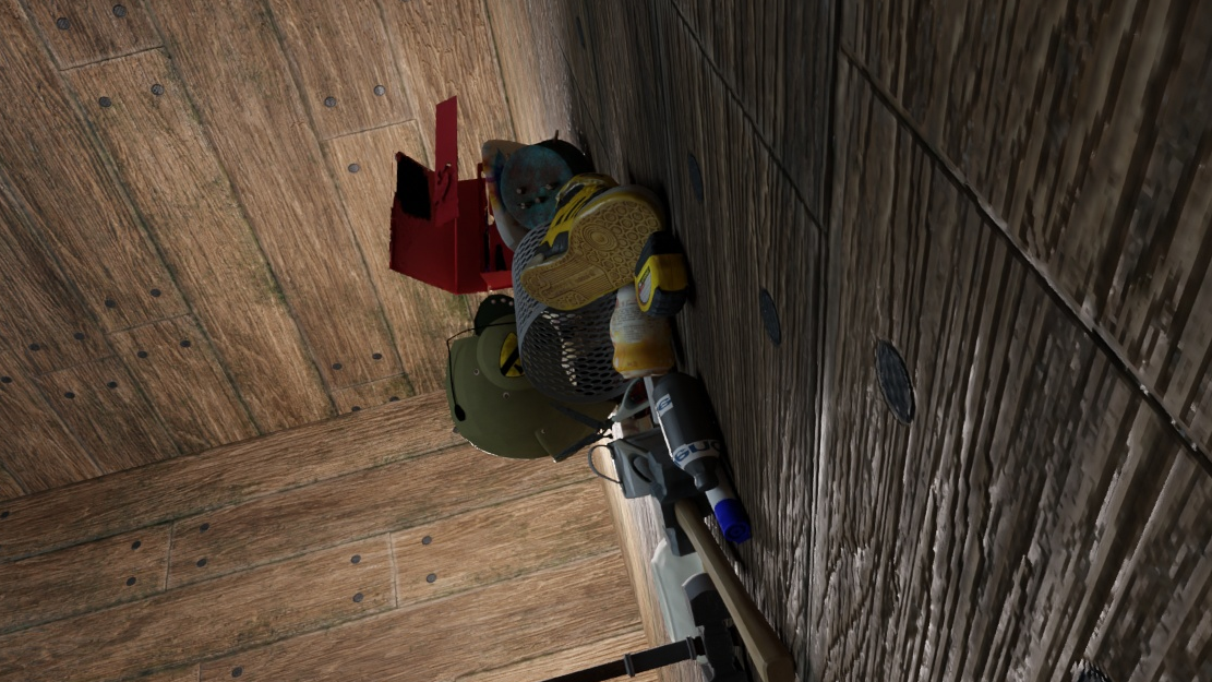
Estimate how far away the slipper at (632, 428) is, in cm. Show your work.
Opposite edges: (633, 381), (648, 515)
Actual size parallel to the image plane: about 19.4 cm
Size in the image = sqrt((648 - 633)^2 + (515 - 381)^2) = 135 px
Focal length: about 1000 px
Depth = focal length * actual size / size in the image = 1000 * 19.4 / 135 = 143.7 cm
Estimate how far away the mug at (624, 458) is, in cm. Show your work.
Opposite edges: (591, 449), (664, 449)
Actual size parallel to the image plane: about 8.5 cm
Size in the image = 664 - 591 = 73 px
Depth = focal length * actual size / size in the image = 1000 * 8.5 / 73 = 116.4 cm
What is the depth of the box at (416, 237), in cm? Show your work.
Opposite edges: (365, 203), (512, 253)
Actual size parallel to the image plane: about 24.0 cm
Size in the image = sqrt((512 - 365)^2 + (253 - 203)^2) = 155 px
Depth = focal length * actual size / size in the image = 1000 * 24.0 / 155 = 154.8 cm
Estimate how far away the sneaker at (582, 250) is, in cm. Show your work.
Opposite edges: (630, 184), (565, 311)
Actual size parallel to the image plane: about 14.0 cm
Size in the image = sqrt((630 - 565)^2 + (311 - 184)^2) = 143 px
Depth = focal length * actual size / size in the image = 1000 * 14.0 / 143 = 97.9 cm
